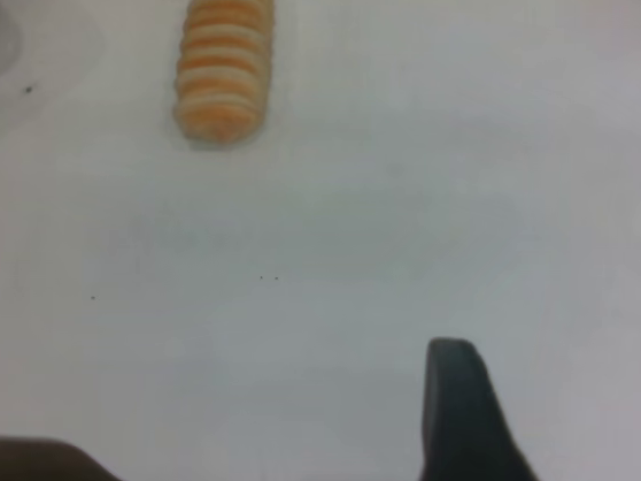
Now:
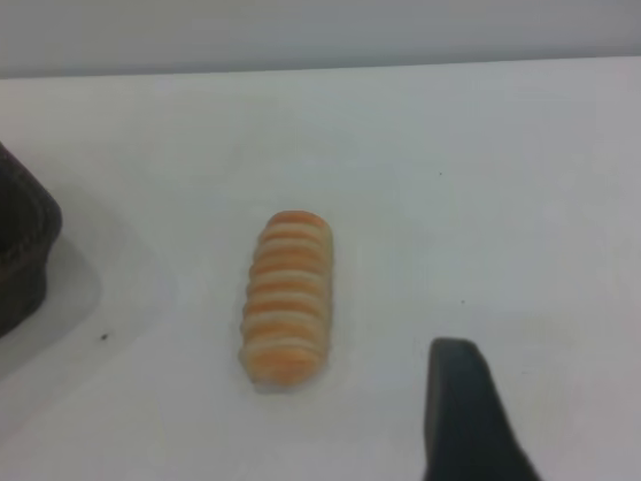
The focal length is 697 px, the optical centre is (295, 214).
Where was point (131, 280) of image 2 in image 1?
[55, 31]
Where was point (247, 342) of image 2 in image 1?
[181, 97]
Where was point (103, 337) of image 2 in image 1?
[28, 90]
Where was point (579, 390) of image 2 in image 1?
[507, 152]
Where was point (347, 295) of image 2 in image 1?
[287, 56]
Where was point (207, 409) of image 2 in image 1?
[141, 163]
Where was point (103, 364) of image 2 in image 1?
[30, 117]
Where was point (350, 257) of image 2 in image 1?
[292, 16]
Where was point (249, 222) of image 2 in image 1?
out of view
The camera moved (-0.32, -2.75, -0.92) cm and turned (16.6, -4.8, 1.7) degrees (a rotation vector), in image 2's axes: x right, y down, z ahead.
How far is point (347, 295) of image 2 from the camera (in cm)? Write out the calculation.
Same point in image 1: (287, 56)
Lens distortion: small
Without the rotation = (287, 56) rotated by (-16.6, 4.8, -1.7) degrees = (344, 260)
Shift in y = 260 - 295 = -35 px
Pixels from centre = 260 - 214 = 46 px
Depth = (focal length * move down - pixels from centre * move ahead) / shift = (697 * (-2.75) - 46 * (-0.92)) / (-35) = (-1916.75 - (-42.32)) / (-35) = -1874.43 / (-35) = 53.6 cm
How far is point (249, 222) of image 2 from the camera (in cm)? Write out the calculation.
Same point in image 1: out of view, so can't triangulate
Depth by eye ~ 60.1 cm
